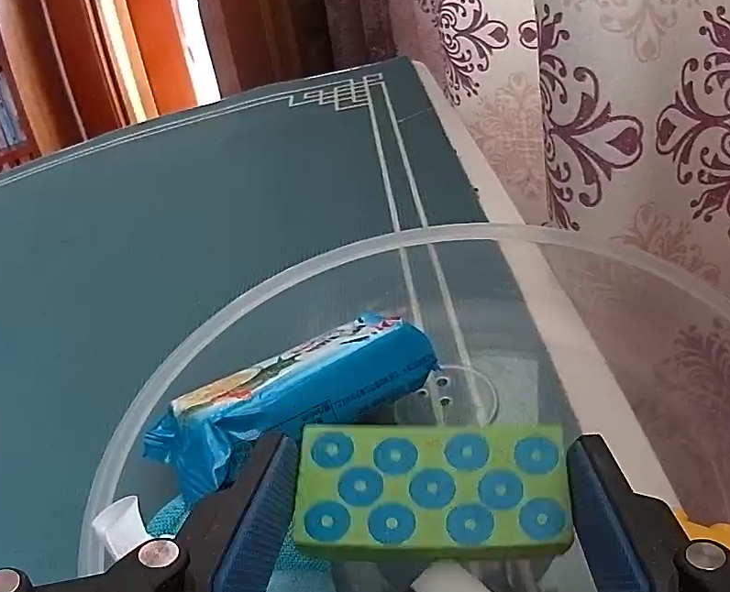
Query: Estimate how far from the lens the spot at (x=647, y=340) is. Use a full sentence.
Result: The depth of the spot at (x=647, y=340) is 190 millimetres.
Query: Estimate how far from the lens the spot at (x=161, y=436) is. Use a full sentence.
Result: The depth of the spot at (x=161, y=436) is 176 millimetres.
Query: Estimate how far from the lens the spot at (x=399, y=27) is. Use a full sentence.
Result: The depth of the spot at (x=399, y=27) is 814 millimetres.
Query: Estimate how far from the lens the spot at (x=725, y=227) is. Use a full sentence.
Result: The depth of the spot at (x=725, y=227) is 213 millimetres.
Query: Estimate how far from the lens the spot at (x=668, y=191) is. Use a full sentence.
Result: The depth of the spot at (x=668, y=191) is 201 millimetres.
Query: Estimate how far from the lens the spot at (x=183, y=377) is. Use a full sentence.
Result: The depth of the spot at (x=183, y=377) is 195 millimetres.
